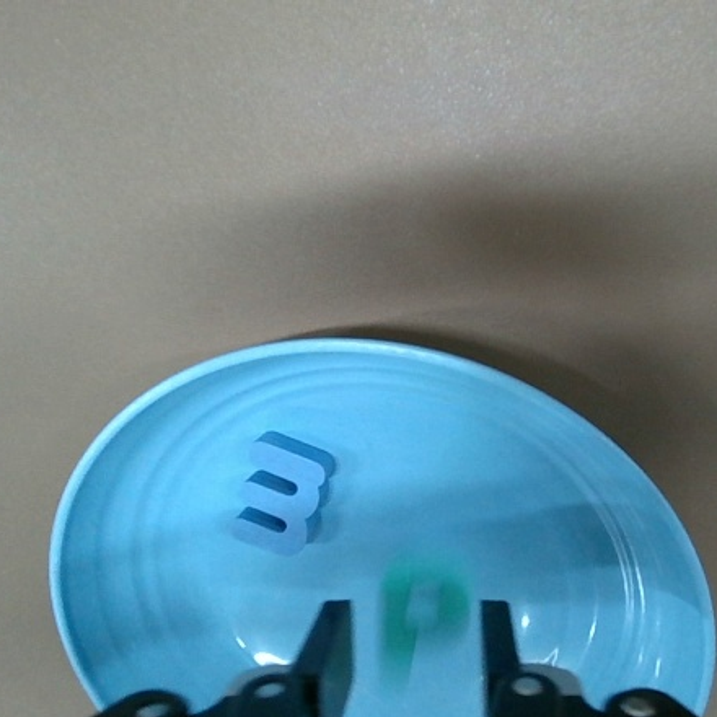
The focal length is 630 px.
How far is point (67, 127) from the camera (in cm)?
16.3
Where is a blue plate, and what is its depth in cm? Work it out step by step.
Pixel: (453, 479)
Edges: (51, 560), (698, 560)
Size in the image = 698 - 51 = 647 px
Real size ≈ 18.2 cm
Distance = focal length * real size / size in the image = 630 * 18.2 / 647 = 17.7 cm
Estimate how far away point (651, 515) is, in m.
0.16
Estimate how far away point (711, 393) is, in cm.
17.3
